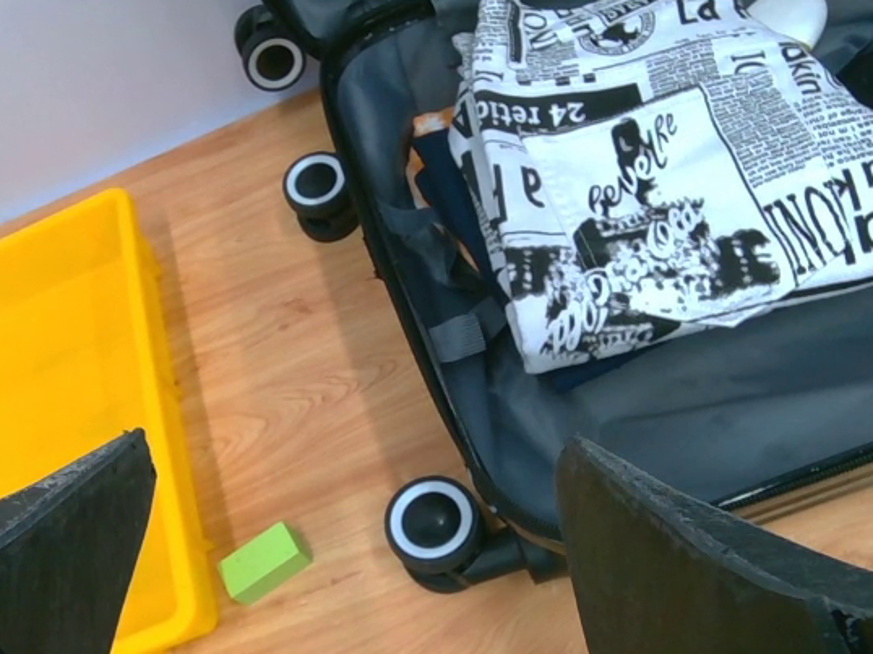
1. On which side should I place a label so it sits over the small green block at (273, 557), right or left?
Left
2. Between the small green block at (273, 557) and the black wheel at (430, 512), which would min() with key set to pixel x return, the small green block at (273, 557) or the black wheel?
The small green block
